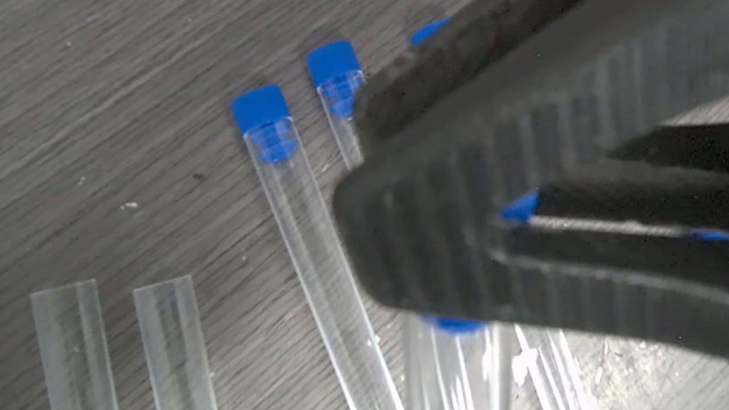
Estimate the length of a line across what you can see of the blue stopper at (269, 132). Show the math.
True span ≈ 2.3 cm
Edges: (251, 89), (281, 160)
Span in pixels = √((281 − 251)² + (160 − 89)²) = 77 px
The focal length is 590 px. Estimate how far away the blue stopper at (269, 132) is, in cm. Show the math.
Depth = focal length × true span ÷ span in pixels = 590 × 2.3 ÷ 77 = 17.6 cm
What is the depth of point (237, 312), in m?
0.18
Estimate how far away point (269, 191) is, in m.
0.18
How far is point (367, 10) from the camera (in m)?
0.20
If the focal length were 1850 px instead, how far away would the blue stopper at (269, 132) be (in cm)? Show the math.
Depth = focal length × true span ÷ span in pixels = 1850 × 2.3 ÷ 77 = 55.3 cm
